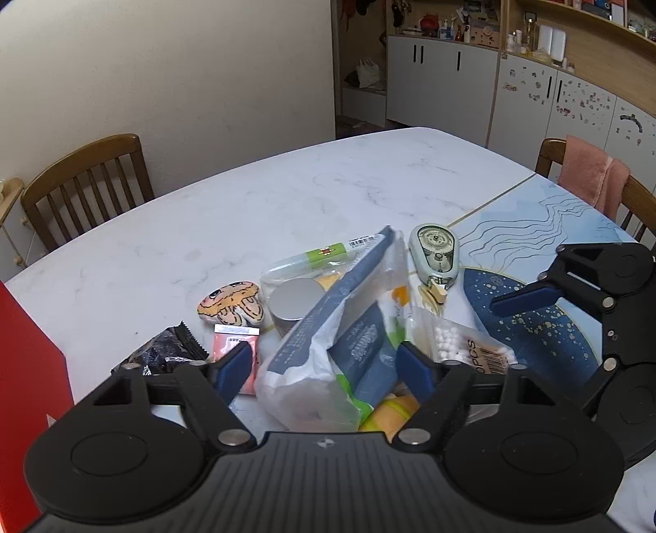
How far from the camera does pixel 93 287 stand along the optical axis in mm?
277

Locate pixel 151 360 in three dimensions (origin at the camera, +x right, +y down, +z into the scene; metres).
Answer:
(-0.121, 0.061, 0.184)

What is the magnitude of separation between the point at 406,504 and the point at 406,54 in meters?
2.660

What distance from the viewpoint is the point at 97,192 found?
787 millimetres

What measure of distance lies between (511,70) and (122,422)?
88.05 inches

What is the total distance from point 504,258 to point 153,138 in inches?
41.88

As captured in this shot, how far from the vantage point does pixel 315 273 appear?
27.0 cm

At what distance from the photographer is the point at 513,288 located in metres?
0.256

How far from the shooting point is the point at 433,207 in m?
0.357

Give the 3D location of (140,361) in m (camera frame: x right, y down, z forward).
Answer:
(-0.131, 0.063, 0.183)

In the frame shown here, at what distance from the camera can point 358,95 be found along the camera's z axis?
2.581 meters

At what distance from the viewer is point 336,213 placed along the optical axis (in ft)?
1.149

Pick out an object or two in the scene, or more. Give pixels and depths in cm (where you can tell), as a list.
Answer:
- crumpled tissue pack [328, 356]
- black sachet [163, 356]: 18.9 cm
- white table [254, 204]: 37.2 cm
- cartoon charm [230, 303]: 22.0 cm
- round silver tin [295, 303]: 20.6 cm
- pink packet [233, 344]

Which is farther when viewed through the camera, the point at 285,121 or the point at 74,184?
the point at 285,121

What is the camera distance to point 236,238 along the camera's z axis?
325mm

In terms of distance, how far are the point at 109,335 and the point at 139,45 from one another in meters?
0.959

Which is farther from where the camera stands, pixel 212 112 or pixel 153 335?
pixel 212 112

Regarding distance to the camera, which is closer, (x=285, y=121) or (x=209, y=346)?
(x=209, y=346)
